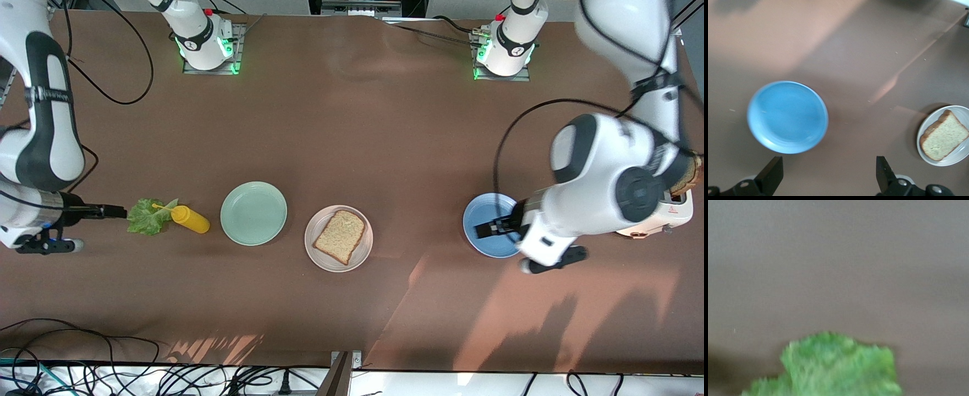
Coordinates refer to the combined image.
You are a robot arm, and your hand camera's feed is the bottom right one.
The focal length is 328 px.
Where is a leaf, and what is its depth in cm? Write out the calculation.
Location: (827, 392)
Edge pixels: (744, 391), (902, 389)
Apparent size = √((902 - 744)² + (391 - 389)²) = 158 px
Physical size ≈ 15.0 cm
Distance = focal length · physical size / apparent size = 328 · 15.0 / 158 = 31.1 cm
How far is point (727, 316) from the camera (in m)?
0.307
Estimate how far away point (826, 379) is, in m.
0.305
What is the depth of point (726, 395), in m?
0.333
